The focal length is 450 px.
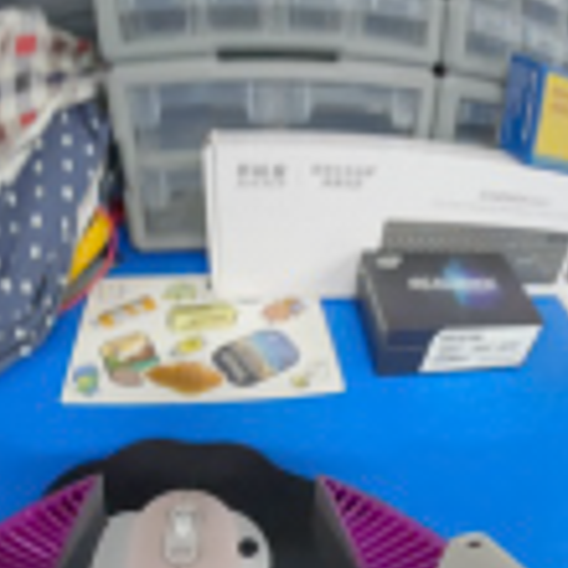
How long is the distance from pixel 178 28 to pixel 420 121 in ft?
0.737

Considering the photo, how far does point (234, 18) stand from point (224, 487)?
350mm

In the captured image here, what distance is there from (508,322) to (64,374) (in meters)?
0.356

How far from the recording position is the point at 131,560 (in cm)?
19.9

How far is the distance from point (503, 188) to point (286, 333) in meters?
0.230

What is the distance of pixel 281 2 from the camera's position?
0.317m

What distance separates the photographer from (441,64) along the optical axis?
1.165 ft

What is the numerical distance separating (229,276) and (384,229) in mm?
138

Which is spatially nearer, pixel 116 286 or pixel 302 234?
pixel 302 234

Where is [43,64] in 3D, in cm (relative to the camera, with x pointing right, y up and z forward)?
(-21.6, 21.4, 34.7)

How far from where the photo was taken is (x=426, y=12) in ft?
1.055

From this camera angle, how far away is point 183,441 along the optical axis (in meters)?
0.284

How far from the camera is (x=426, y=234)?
379 mm

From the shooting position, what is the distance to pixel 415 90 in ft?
1.199

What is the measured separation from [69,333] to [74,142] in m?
0.169

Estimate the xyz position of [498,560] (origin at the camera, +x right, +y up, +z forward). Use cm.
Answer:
(5.5, -6.4, 8.4)

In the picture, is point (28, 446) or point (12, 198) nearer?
point (28, 446)

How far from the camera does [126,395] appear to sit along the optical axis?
1.027ft

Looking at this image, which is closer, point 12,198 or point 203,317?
point 12,198

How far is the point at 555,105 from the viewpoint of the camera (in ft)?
1.012

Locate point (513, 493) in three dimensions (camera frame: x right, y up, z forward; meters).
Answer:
(0.170, -0.141, 0.263)

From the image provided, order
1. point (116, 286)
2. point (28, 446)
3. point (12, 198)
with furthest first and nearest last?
point (116, 286) > point (12, 198) > point (28, 446)

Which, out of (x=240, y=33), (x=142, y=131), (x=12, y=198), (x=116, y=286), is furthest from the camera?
(x=116, y=286)
